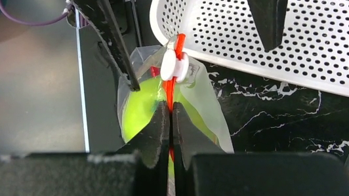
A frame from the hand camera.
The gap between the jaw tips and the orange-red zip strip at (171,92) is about 19 millimetres.
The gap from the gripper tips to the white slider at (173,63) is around 35 millimetres.
